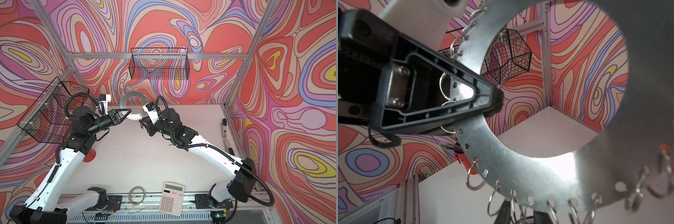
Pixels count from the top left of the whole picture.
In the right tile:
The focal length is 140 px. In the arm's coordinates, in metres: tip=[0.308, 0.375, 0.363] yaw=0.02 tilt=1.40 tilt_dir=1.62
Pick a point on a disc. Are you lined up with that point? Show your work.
Disc: pixel (523, 170)
Spot straight below the gripper: (522, 208)
Offset right in the image ≈ 0.004 m
Offset up in the image ≈ 0.008 m
Image right, in the arm's axes = (cos(yaw), sin(yaw)) = (cos(0.02), sin(0.02)) = (1.000, 0.020)
Image up, in the arm's axes = (-sin(yaw), cos(yaw)) = (-0.020, 1.000)
Move = offset right × image right + offset up × image up = 0.004 × (1.000, 0.020) + 0.008 × (-0.020, 1.000) = (0.004, 0.008) m
Target = tip + move = (0.308, 0.375) + (0.004, 0.008) = (0.312, 0.383) m
Distance to move = √(0.004² + 0.008²) = 0.009 m
Lined up (within 0.02 m)? 0.009 < 0.02, so yes
